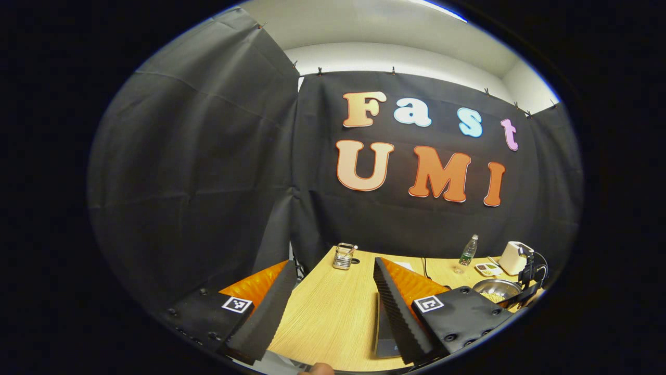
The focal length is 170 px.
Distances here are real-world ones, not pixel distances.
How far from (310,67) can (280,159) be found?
39.94 inches

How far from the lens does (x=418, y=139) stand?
813mm

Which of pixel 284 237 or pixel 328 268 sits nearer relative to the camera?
pixel 328 268

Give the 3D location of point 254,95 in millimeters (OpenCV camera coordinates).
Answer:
(-394, -534, 626)

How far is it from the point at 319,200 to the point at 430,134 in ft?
2.652

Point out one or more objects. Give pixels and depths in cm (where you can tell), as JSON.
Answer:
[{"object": "pot", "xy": [498, 289]}, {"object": "worktop", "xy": [333, 312], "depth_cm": 37.4}]

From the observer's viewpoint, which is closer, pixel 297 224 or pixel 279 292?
pixel 279 292

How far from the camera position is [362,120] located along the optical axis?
3.039 ft

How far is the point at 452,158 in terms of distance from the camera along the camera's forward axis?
0.739 meters

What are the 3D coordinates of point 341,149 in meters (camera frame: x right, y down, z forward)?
(0.046, -0.280, 0.971)

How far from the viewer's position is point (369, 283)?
1.854 feet

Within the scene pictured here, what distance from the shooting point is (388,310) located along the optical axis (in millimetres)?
76

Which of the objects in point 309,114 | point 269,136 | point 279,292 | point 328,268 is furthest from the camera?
point 309,114

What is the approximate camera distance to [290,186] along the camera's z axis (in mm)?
1110

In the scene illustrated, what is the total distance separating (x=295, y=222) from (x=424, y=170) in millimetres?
875

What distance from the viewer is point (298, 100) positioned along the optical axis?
1.050m

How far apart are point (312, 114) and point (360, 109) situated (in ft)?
1.082

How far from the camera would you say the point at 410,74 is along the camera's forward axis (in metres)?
0.799
